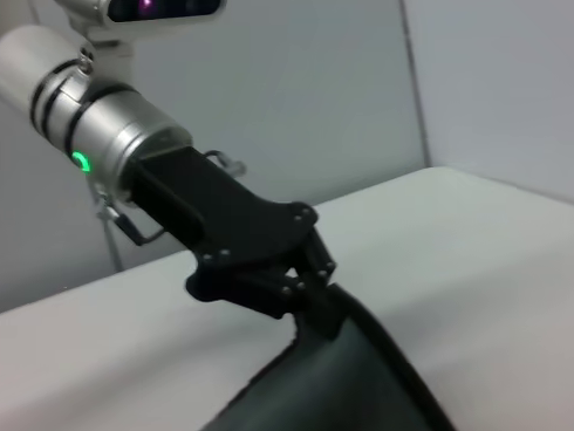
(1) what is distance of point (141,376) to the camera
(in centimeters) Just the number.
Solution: 57.4
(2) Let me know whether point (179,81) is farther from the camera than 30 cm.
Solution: yes
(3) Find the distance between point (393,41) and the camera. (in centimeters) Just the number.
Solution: 84.2
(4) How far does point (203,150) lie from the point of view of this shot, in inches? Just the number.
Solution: 31.3
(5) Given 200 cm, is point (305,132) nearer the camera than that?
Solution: yes
